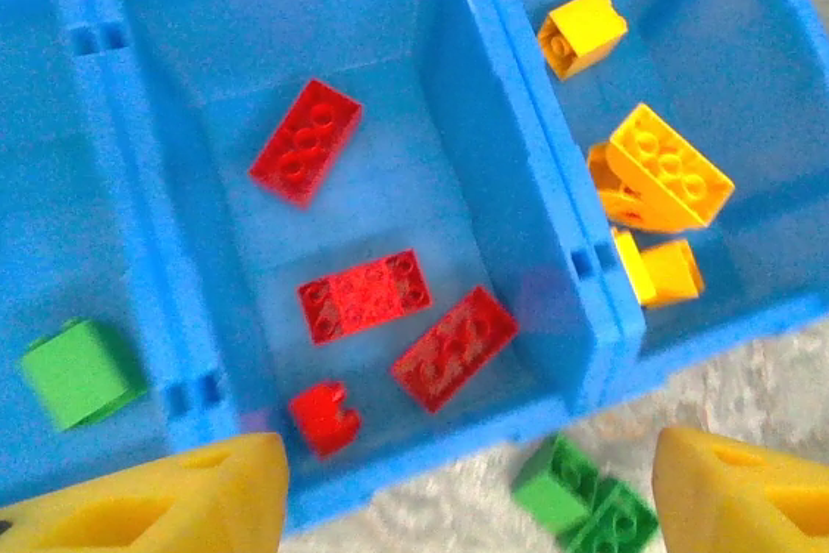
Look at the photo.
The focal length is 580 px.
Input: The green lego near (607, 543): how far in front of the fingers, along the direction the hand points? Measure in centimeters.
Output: ~13.3 cm
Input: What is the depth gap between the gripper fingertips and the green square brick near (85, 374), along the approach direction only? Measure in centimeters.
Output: ~13.5 cm
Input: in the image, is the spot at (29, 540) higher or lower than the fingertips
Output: Lower
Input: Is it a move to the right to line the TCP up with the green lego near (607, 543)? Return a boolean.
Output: True
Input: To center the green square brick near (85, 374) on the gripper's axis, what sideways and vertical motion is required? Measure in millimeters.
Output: Left 171 mm, down 90 mm
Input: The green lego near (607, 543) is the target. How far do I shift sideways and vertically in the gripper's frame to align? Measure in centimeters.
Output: Right 7.4 cm, down 19.5 cm
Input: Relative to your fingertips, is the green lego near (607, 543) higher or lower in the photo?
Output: Lower
